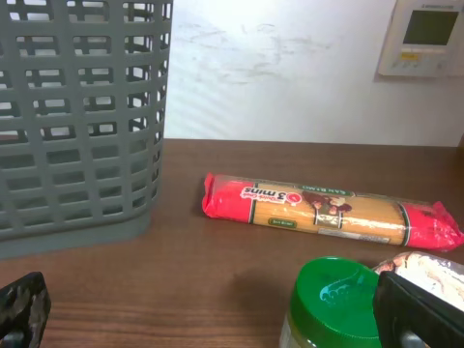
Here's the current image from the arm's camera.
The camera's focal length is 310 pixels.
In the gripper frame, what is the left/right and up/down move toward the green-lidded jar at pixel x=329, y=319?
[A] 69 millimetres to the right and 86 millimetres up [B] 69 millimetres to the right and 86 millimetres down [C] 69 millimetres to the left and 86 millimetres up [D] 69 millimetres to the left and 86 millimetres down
B
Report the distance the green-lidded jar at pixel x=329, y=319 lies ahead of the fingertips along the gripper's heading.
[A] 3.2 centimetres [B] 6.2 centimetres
B
